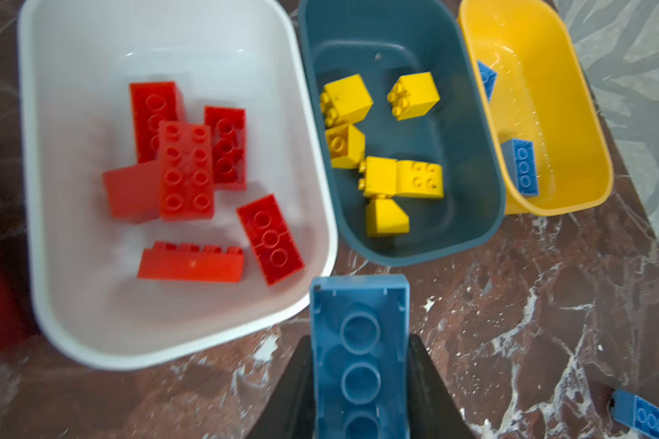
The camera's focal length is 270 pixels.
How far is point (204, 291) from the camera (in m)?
0.207
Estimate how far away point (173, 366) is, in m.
0.202
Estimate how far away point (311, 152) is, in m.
0.202
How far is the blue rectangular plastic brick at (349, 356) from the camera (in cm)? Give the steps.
Physical span ≈ 2.9 cm
Edges: (313, 356), (406, 356)
Span in pixels = 406 - 313 = 93 px
Depth = focal length × physical span / span in pixels = 270 × 2.9 / 93 = 8.4 cm
